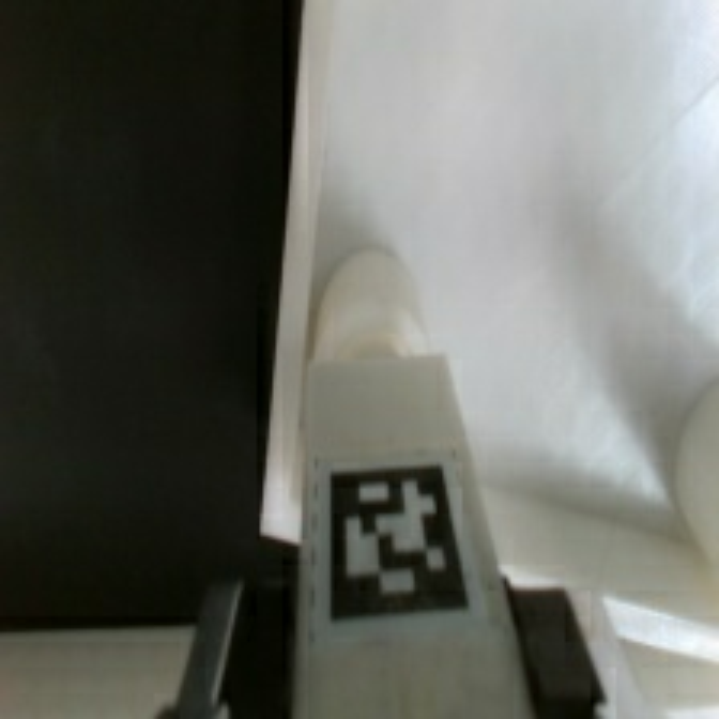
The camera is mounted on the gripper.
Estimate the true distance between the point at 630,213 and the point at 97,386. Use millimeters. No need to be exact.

160 mm.

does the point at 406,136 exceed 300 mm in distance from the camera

No.

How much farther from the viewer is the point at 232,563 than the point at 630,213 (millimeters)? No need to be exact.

29 mm.

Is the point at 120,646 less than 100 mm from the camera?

No.

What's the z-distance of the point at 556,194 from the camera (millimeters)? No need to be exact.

141 mm.

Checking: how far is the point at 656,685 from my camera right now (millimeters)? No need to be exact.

145 mm.

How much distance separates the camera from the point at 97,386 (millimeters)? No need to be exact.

158 mm.

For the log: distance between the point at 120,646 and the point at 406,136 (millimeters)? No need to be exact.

130 mm.

